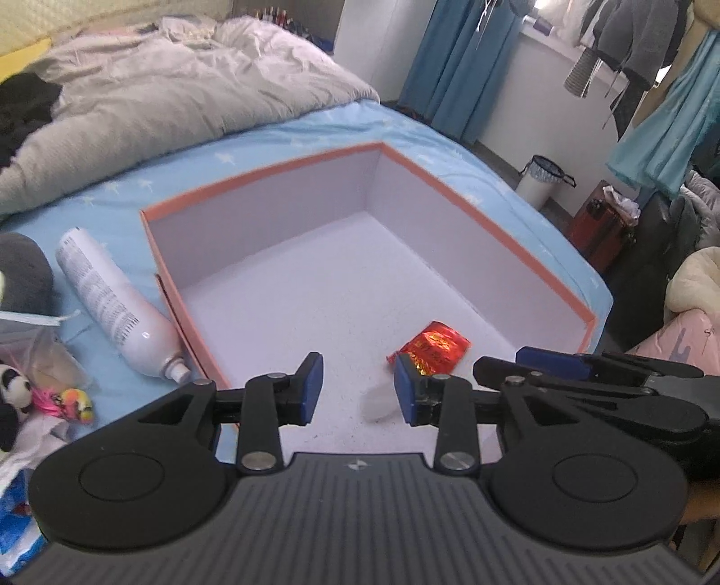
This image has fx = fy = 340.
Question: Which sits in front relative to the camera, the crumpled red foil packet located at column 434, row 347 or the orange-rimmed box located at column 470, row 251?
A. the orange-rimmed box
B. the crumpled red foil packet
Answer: B

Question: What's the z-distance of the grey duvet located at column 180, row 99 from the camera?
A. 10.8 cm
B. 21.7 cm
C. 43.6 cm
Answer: C

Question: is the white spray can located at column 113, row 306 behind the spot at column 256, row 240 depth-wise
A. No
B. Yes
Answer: A

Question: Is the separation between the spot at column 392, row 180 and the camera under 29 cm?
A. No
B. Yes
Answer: A

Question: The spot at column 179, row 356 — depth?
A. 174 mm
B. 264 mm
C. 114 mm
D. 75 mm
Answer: B

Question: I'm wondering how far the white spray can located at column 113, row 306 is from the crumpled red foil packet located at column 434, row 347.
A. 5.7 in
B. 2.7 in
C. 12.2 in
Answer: C

